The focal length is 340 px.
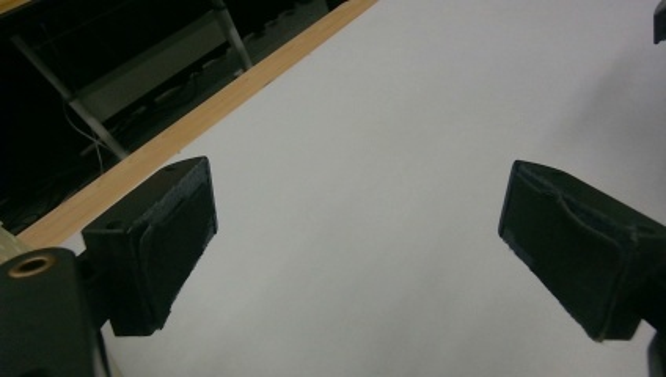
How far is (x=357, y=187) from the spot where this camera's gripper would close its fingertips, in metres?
0.151

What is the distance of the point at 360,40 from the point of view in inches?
16.57

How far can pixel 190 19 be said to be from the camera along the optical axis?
1589 mm

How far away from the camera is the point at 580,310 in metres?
0.069

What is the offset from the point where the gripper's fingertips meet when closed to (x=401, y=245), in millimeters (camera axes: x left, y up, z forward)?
(-38, -41, 108)

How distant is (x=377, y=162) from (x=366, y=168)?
0.010m

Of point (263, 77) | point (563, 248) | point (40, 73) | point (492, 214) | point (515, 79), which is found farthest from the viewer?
point (40, 73)

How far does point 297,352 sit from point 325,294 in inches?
1.41

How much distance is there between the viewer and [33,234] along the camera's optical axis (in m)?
0.345

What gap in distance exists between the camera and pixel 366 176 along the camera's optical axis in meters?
0.264

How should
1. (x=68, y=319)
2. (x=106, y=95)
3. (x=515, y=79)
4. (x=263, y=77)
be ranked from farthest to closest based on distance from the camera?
1. (x=106, y=95)
2. (x=263, y=77)
3. (x=515, y=79)
4. (x=68, y=319)

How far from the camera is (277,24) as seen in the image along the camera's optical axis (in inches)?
90.73

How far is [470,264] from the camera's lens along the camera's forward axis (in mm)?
196

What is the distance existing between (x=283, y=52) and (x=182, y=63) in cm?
134.3

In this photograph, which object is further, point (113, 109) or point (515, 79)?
point (113, 109)

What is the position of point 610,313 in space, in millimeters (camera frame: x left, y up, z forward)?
(-52, -23, 63)

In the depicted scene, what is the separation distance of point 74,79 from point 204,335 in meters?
1.560

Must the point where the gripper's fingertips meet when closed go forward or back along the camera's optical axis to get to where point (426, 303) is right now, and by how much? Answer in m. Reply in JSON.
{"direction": "forward", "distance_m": 0.080}

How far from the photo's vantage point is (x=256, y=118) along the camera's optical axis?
1.169ft

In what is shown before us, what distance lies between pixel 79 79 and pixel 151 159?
1.330 m

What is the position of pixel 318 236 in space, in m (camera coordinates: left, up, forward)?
(0.010, -0.033, 0.237)

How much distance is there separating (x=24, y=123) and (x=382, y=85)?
5.148ft

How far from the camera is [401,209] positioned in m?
0.235

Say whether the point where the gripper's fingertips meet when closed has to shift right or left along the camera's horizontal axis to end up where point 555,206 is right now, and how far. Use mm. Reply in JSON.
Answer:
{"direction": "right", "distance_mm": 44}

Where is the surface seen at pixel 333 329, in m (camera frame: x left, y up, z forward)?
(0.000, -0.079, 0.191)

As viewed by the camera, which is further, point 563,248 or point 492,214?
point 492,214

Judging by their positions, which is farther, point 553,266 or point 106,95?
point 106,95
